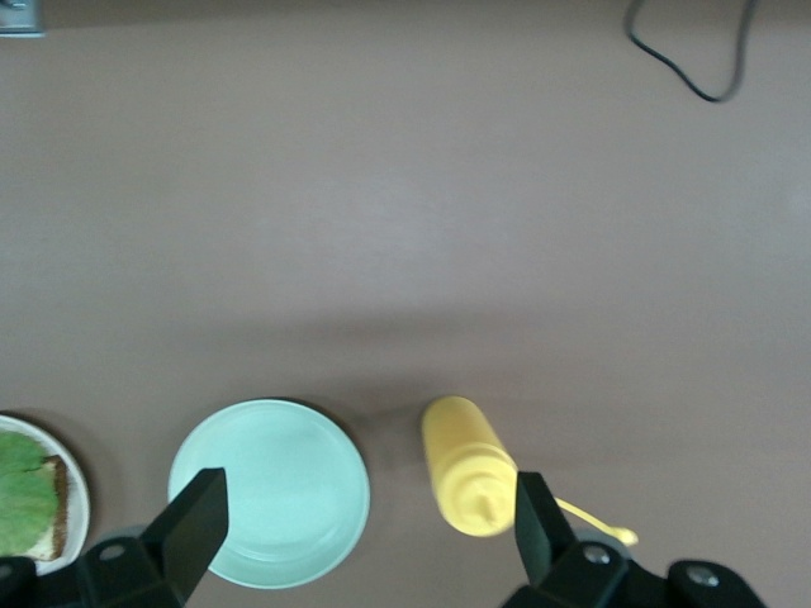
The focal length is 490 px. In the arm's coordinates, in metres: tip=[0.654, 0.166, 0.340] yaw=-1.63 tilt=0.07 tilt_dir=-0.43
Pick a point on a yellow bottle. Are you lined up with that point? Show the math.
Yellow bottle: at (470, 466)
Where the gripper would land: (386, 348)
Gap right in the image ≈ 0.060 m
Gap up in the image ≈ -0.066 m
Image right, in the arm's axes = (cos(yaw), sin(yaw)) = (cos(-1.63), sin(-1.63)) = (-0.059, -0.998)
Image up, in the arm's axes = (-sin(yaw), cos(yaw)) = (0.998, -0.059)
Move = gap right × image right + gap up × image up = 0.060 × (-0.059, -0.998) + (-0.066) × (0.998, -0.059) = (-0.069, -0.056) m
New position = tip + move = (0.654, 0.166) + (-0.069, -0.056) = (0.585, 0.110) m
Distance to move = √((-0.069)² + (-0.056)²) = 0.089 m
Lined up (within 0.02 m)? 0.089 ≥ 0.02, so no
